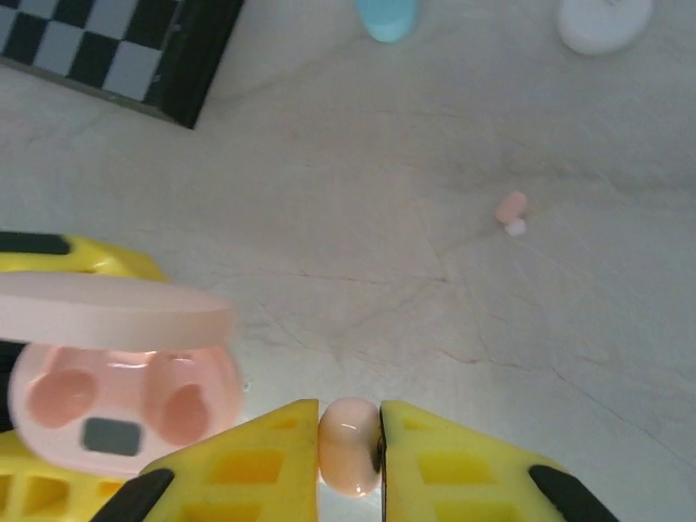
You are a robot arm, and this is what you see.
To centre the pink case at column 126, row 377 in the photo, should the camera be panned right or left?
left

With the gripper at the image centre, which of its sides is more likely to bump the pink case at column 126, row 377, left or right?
left

